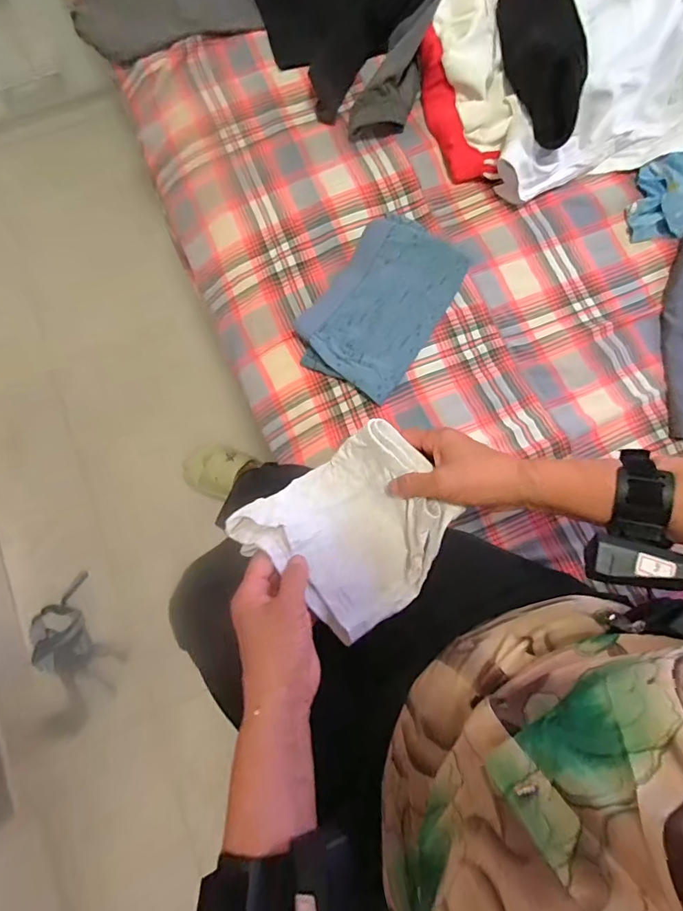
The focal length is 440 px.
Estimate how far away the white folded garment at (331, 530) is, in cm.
40.6
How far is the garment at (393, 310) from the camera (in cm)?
55.1
